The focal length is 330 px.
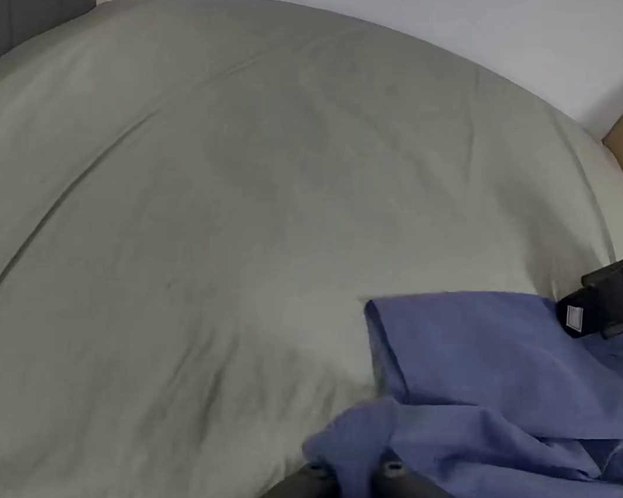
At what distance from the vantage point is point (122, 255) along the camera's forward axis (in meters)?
0.170

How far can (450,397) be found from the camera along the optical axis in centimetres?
14.4

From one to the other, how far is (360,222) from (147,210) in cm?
13.5

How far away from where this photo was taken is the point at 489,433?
129 millimetres

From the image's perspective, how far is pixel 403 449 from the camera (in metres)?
0.122

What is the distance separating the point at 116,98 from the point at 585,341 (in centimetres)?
46.7

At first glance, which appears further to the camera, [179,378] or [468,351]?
[468,351]

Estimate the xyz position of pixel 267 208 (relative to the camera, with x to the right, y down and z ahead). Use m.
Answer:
(-0.028, -0.026, 0.211)

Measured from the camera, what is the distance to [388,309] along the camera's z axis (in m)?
0.177

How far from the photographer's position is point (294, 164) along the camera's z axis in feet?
0.807

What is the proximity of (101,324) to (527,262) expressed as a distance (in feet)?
0.967

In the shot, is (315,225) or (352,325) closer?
(352,325)

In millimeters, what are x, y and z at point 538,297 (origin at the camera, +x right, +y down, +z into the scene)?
(171, 31, 211)

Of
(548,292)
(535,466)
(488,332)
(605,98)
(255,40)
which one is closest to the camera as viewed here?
(535,466)

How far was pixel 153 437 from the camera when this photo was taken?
4.54 inches

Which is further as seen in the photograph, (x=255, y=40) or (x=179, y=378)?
(x=255, y=40)

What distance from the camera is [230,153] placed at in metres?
0.242

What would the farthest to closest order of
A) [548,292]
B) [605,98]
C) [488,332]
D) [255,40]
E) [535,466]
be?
[605,98] > [255,40] > [548,292] > [488,332] > [535,466]

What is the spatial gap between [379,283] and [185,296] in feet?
0.350

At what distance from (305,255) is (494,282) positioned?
0.134 m

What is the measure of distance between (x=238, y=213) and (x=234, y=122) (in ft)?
0.366

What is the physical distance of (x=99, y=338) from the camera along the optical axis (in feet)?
0.454

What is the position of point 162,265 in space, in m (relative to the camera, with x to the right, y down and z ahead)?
(-0.080, 0.006, 0.171)
